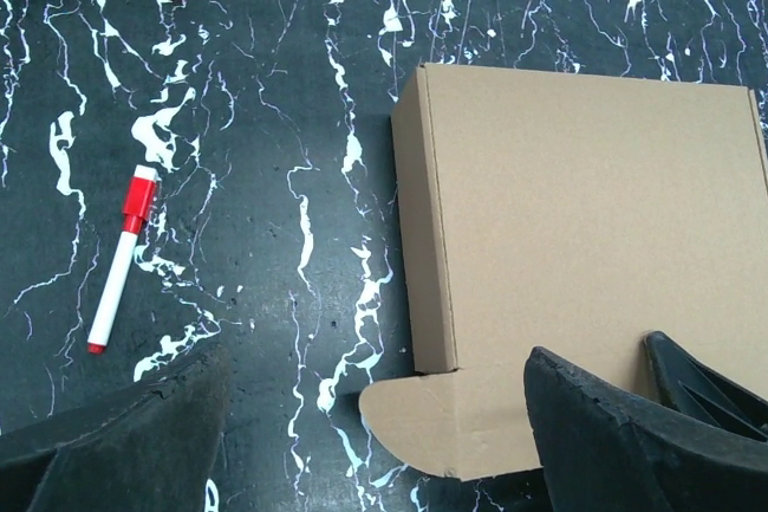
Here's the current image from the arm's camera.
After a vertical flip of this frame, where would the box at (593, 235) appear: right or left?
right
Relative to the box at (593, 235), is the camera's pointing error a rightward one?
no
